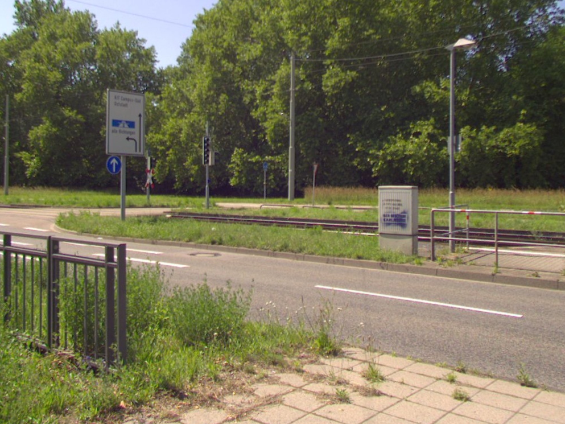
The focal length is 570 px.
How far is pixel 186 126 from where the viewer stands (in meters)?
52.2

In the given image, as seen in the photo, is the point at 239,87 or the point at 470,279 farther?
the point at 239,87

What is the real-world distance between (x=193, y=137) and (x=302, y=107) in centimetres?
1116

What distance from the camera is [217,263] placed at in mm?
11780

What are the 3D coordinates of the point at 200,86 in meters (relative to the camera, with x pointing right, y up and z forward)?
(-7.97, 11.86, 54.04)

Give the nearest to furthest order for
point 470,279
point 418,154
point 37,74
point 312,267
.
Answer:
point 470,279 → point 312,267 → point 418,154 → point 37,74

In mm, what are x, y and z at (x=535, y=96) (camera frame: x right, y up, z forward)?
(19986, 8984, 46465)

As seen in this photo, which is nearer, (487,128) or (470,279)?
(470,279)

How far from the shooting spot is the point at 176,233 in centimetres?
1610

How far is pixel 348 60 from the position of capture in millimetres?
48040

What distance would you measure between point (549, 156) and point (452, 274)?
3931 cm

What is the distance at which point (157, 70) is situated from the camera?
76150 millimetres

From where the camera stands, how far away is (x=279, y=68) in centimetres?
5043

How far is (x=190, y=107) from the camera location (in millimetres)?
58701

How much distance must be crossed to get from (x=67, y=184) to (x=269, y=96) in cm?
3043

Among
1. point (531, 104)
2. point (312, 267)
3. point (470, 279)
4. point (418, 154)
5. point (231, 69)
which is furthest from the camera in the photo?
point (231, 69)

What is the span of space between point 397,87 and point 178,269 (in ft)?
139

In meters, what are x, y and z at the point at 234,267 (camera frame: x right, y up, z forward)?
(-0.97, -1.06, 11.22)

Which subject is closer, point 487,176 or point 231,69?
point 487,176

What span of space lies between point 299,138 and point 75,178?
33043 millimetres

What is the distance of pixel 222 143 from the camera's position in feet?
205

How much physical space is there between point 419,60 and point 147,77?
134ft

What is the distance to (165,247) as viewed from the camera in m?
15.5
